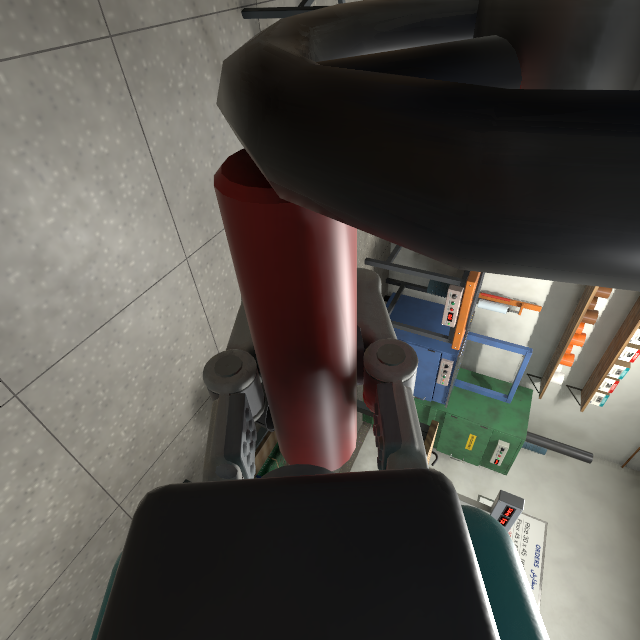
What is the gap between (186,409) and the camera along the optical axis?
1527 millimetres

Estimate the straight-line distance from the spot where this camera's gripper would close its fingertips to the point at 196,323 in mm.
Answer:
1397

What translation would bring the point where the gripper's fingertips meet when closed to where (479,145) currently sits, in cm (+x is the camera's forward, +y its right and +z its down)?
(-9.0, 1.5, -1.1)

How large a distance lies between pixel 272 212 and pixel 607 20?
5.0 centimetres

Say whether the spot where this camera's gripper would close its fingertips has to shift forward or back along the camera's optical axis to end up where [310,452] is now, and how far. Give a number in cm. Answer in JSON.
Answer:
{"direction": "back", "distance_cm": 2.3}

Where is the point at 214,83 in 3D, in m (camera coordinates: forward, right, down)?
(1.221, -0.321, -0.719)

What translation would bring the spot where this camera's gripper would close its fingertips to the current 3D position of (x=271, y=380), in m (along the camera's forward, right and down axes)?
(-0.037, -0.007, 0.014)

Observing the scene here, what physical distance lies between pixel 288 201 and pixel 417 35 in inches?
2.86

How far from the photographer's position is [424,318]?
11.634ft

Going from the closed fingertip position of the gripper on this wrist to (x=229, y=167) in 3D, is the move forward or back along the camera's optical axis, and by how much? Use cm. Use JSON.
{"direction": "back", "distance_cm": 6.0}

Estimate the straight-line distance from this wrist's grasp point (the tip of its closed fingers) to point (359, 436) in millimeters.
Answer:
4446

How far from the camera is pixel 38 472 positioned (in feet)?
3.398

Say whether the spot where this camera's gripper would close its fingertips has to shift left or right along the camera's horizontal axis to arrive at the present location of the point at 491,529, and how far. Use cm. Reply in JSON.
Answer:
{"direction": "right", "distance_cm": 2.6}

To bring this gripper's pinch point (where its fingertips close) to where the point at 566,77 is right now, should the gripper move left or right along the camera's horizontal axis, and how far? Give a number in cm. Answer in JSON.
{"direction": "right", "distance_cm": 3.8}

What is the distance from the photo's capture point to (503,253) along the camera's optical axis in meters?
0.034

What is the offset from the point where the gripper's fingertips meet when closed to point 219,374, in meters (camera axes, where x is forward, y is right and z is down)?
(-0.027, -0.021, 0.014)

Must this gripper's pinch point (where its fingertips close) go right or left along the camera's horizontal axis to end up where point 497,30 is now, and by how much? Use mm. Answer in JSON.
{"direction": "right", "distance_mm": 29}

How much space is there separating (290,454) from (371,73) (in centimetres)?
8.7

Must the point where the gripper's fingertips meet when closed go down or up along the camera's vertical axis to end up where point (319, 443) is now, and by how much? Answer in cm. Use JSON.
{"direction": "down", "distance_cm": 3.1}

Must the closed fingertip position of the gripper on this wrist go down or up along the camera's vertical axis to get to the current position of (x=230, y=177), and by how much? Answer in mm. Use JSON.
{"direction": "up", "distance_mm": 19}
